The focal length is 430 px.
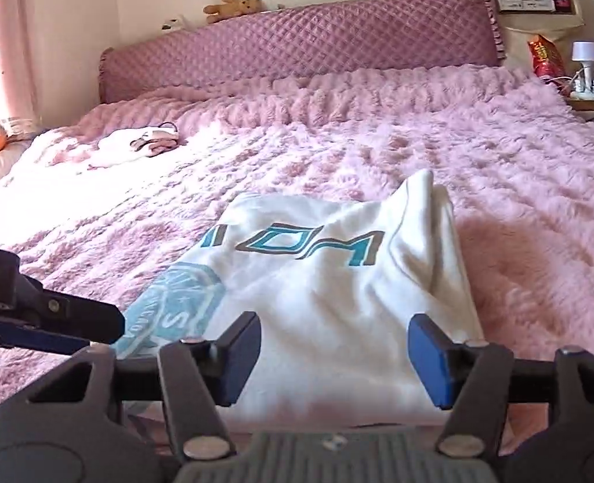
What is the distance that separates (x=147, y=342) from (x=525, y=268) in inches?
10.78

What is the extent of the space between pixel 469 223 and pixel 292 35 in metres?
1.729

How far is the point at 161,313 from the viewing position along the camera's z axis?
0.262 meters

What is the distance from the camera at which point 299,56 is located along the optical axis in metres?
1.845

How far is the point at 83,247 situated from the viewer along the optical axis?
0.549 meters

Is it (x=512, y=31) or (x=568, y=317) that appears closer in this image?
(x=568, y=317)

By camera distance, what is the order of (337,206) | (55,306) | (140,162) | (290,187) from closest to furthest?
(55,306) → (337,206) → (290,187) → (140,162)

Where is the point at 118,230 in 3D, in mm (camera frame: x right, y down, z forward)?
(-252, -13, 576)

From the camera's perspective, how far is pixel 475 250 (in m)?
0.347

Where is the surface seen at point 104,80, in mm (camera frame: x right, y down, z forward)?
(-1067, -856, 2087)

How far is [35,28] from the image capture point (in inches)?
60.42

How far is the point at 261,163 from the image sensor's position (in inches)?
36.62

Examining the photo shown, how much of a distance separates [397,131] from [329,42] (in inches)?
37.38

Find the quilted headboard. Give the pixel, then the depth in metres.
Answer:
(300, 46), 1.839 metres

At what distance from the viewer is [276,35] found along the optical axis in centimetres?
186.2

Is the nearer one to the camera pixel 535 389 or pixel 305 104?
pixel 535 389

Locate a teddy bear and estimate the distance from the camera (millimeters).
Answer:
[231, 6], 2015 millimeters

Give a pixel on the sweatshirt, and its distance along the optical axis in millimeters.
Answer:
[341, 292], 262 millimeters

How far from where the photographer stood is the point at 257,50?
1891 mm

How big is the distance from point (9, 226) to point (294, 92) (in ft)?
3.877
